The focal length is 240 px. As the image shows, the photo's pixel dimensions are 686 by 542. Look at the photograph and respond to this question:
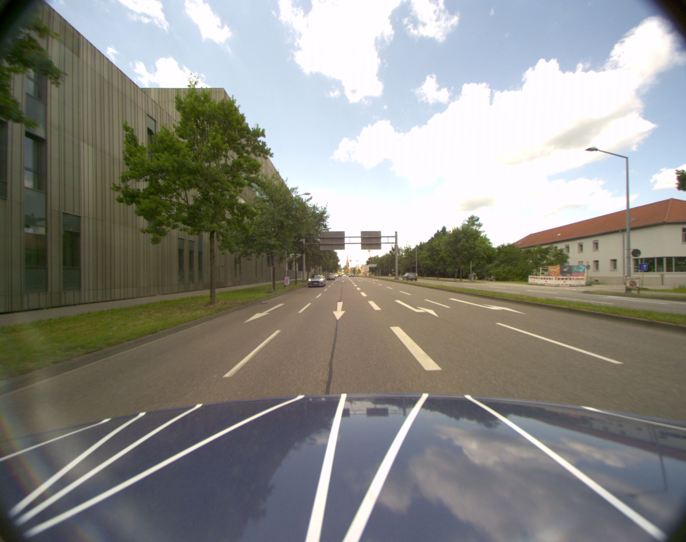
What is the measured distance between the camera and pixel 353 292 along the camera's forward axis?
19.4m

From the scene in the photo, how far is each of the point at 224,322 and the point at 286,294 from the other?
10925mm

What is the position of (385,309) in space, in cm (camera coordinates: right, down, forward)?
(177, 153, 1031)

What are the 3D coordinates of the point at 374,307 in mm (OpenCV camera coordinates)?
(1362, 1543, 10890)

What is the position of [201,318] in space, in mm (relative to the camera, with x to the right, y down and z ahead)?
(-5194, 1628, 8755)

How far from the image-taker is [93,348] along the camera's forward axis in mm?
5281

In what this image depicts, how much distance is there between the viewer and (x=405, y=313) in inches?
361

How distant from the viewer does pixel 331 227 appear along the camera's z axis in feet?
133

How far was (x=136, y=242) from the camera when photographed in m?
15.1

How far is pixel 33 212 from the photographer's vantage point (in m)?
10.1

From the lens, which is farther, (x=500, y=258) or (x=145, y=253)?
(x=500, y=258)

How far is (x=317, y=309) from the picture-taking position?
11.1 m

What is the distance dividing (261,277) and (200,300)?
2320 cm

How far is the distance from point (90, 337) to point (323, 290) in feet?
54.8

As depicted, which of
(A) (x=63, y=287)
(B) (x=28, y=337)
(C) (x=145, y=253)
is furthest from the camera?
(C) (x=145, y=253)

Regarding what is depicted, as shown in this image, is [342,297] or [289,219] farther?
[289,219]

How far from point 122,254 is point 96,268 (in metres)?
1.76

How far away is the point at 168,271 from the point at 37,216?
7.84 meters

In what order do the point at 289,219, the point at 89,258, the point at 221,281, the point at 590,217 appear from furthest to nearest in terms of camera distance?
the point at 590,217 > the point at 221,281 > the point at 289,219 > the point at 89,258

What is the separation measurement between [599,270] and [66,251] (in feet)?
210

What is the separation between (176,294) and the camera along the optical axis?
726 inches

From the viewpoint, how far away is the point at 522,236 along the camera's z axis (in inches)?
2759

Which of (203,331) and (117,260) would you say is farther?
(117,260)
